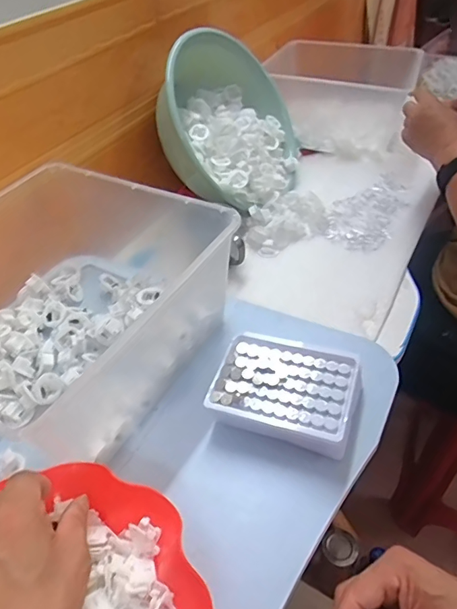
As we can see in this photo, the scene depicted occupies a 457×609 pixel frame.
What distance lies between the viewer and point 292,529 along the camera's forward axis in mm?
407

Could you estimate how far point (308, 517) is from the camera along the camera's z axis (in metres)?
0.41

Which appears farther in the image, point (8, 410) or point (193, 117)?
point (193, 117)

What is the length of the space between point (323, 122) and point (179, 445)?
27.79 inches

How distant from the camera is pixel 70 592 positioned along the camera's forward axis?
0.28 meters

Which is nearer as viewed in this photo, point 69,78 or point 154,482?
point 154,482

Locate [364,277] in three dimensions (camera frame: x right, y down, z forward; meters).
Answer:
(0.195, -0.038, 0.662)

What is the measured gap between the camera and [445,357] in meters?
0.68

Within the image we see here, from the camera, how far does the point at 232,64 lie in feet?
2.65

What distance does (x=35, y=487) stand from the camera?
31.3cm

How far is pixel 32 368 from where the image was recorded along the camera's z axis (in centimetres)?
51.4

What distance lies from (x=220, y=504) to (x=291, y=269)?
361 mm

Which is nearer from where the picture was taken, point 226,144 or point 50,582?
point 50,582

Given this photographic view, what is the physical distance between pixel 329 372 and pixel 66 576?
0.27m

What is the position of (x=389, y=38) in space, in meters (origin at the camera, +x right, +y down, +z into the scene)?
(0.508, -0.842, 1.461)

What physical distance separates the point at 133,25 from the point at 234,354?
52.9cm

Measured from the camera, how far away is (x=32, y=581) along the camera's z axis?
0.858 ft

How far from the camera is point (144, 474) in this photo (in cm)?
44.9

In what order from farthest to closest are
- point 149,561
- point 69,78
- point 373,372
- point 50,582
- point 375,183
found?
1. point 375,183
2. point 69,78
3. point 373,372
4. point 149,561
5. point 50,582

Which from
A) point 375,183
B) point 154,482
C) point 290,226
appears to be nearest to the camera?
point 154,482

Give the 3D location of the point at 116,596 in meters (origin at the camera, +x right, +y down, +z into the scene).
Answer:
(-0.078, 0.204, 0.324)

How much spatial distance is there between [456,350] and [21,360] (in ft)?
1.91

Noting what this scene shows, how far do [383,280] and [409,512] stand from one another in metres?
0.62
